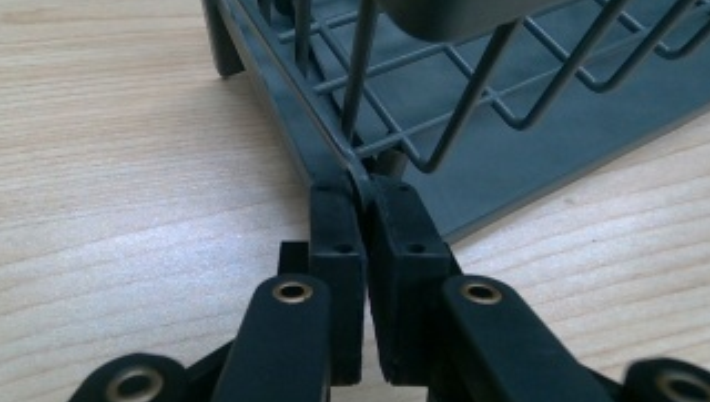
| farther one between the surface at column 216, row 154 and the surface at column 349, row 252 | The surface at column 216, row 154. |
| the surface at column 36, row 36 distance to camera | 16.6 cm. |
| the surface at column 251, row 252 depth value | 14.1 cm. |
| spatial distance the surface at column 36, row 36 to the surface at column 136, row 147 | 6.6 cm. |
| distance between the surface at column 349, row 252 and the surface at column 216, row 154 | 9.0 cm. |
| estimated 3D distance, the surface at column 251, row 252 to the surface at column 194, row 183 | 3.0 cm. |
| camera-to-surface at column 600, row 223 distance | 16.3 cm. |
